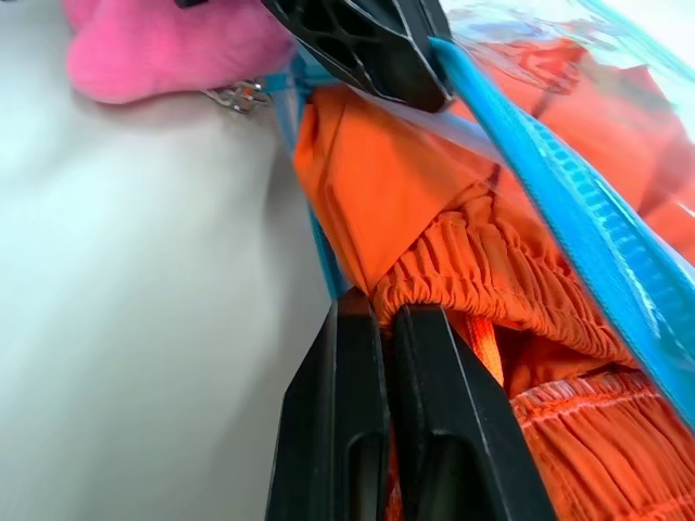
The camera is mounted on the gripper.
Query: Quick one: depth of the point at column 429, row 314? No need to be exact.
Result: From the viewpoint of this photo, the point at column 429, row 314 is 0.08 m away.
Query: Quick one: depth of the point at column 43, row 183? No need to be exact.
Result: From the viewpoint of this photo, the point at column 43, row 183 is 0.16 m away.
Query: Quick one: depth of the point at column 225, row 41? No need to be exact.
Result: From the viewpoint of this photo, the point at column 225, row 41 is 0.15 m away.
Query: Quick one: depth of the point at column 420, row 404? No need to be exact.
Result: From the viewpoint of this photo, the point at column 420, row 404 is 0.06 m away.
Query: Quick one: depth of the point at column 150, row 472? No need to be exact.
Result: From the viewpoint of this photo, the point at column 150, row 472 is 0.12 m away.
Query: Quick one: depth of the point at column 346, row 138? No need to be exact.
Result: From the viewpoint of this photo, the point at column 346, row 138 is 0.10 m away.
